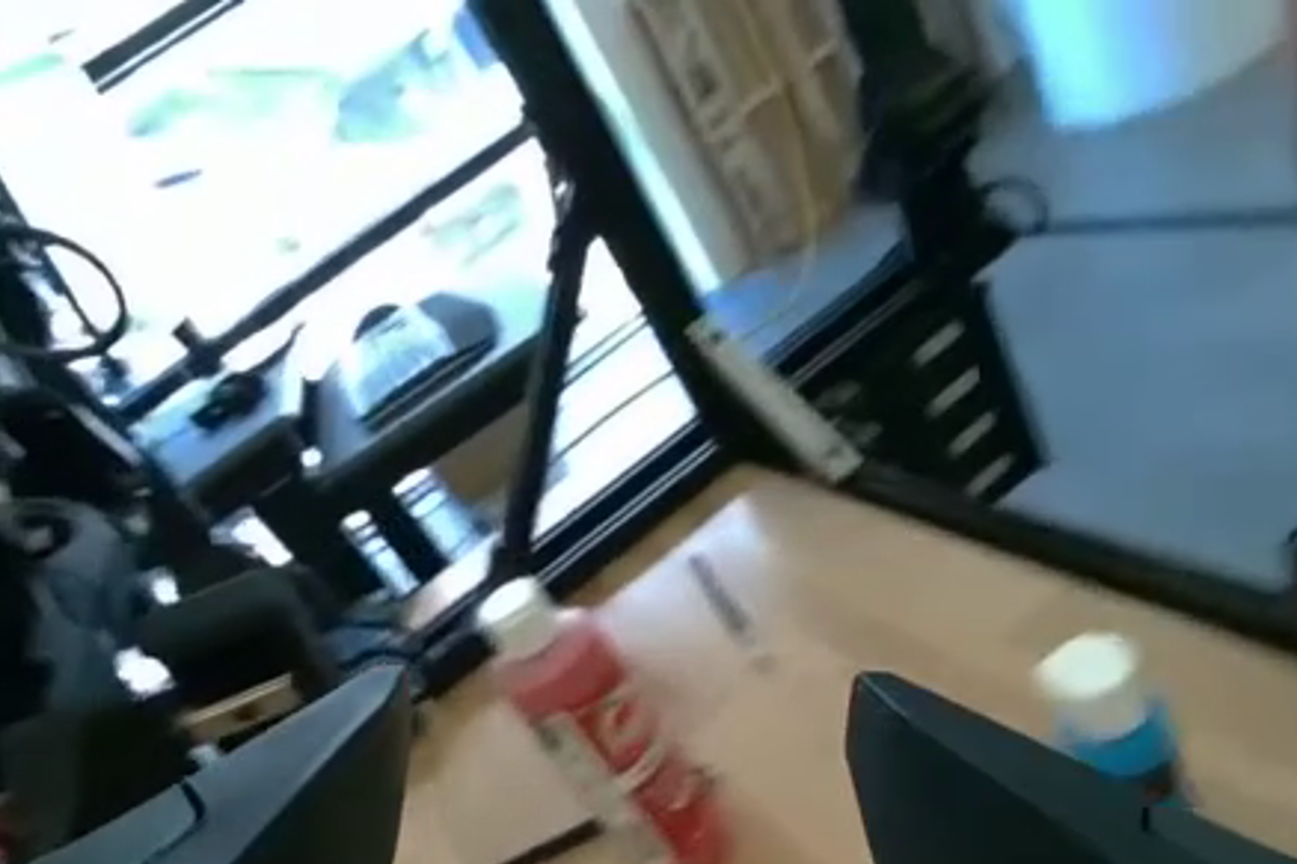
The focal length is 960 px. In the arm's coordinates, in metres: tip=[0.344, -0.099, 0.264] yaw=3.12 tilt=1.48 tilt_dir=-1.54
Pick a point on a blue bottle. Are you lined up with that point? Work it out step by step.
Blue bottle: pixel (1099, 708)
Where the gripper would land if lowered vertically: below the image
Error right in the image ≈ 0.078 m
Error up in the image ≈ 0.152 m
Image right, in the arm's axes = (cos(yaw), sin(yaw)) = (cos(3.12), sin(3.12)) = (-1.000, 0.022)
Image up, in the arm's axes = (-sin(yaw), cos(yaw)) = (-0.022, -1.000)
Move = error right · image right + error up · image up = 0.078 · (-1.000, 0.022) + 0.152 · (-0.022, -1.000) = (-0.081, -0.150) m
New position = tip + move = (0.344, -0.099) + (-0.081, -0.150) = (0.263, -0.249) m
Distance to move = √((-0.081)² + (-0.150)²) = 0.170 m
Lined up (within 0.02 m)? 0.170 ≥ 0.02, so no
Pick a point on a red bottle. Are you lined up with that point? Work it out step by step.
Red bottle: pixel (601, 728)
Where the gripper would land if lowered vertically: below the image
Error right in the image ≈ -0.083 m
Error up in the image ≈ 0.235 m
Image right, in the arm's axes = (cos(yaw), sin(yaw)) = (cos(3.12), sin(3.12)) = (-1.000, 0.022)
Image up, in the arm's axes = (-sin(yaw), cos(yaw)) = (-0.022, -1.000)
Move = error right · image right + error up · image up = -0.083 · (-1.000, 0.022) + 0.235 · (-0.022, -1.000) = (0.078, -0.237) m
New position = tip + move = (0.344, -0.099) + (0.078, -0.237) = (0.422, -0.336) m
Distance to move = √(0.078² + (-0.237)²) = 0.250 m
Lined up (within 0.02 m)? 0.250 ≥ 0.02, so no
